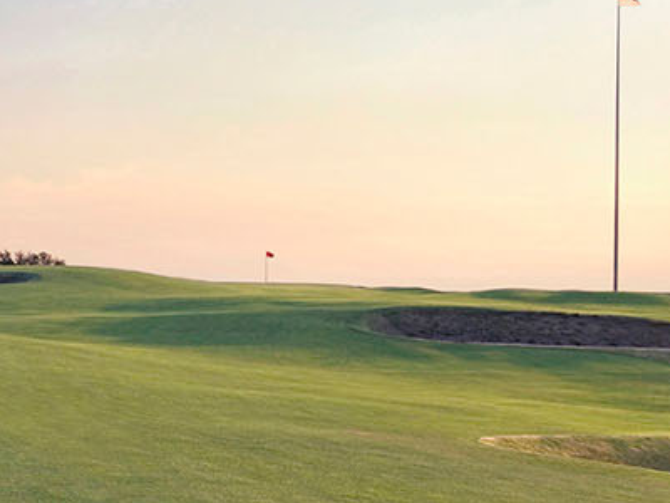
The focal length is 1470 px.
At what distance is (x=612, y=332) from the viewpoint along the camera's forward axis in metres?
48.5

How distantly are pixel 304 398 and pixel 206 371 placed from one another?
13.5ft

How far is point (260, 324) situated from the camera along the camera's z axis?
4588 centimetres

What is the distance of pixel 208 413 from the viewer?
22.1 meters

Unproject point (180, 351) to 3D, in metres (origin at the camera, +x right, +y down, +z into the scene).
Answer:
(-4.12, 2.56, 38.04)

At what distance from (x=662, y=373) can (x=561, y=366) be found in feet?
8.52

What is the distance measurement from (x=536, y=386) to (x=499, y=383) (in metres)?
0.91

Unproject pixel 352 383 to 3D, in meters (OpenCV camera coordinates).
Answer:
(0.27, 2.84, 32.50)

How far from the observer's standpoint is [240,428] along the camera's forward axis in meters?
20.7

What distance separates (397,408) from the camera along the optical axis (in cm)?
2631

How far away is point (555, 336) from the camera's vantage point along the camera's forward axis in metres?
47.8

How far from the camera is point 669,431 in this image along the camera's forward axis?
27.5 meters

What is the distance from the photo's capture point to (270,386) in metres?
28.3

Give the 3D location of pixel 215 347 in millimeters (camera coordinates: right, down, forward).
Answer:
(-3447, 2655, 40952)

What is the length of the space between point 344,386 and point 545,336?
1792cm

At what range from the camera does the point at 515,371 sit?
39553mm
